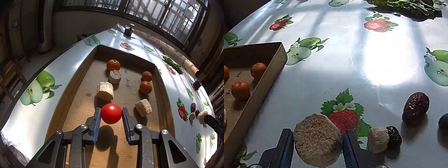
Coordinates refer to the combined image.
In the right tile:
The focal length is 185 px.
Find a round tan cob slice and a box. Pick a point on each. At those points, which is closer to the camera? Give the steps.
Round tan cob slice: pixel (317, 140), depth ≈ 10.5 cm
Box: pixel (271, 78), depth ≈ 30.2 cm
Depths: 10.5 < 30.2
Answer: round tan cob slice
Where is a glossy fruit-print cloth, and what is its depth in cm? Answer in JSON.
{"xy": [379, 64], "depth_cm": 28.0}
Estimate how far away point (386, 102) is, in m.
0.23
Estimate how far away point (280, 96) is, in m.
0.29
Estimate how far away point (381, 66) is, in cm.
27.8
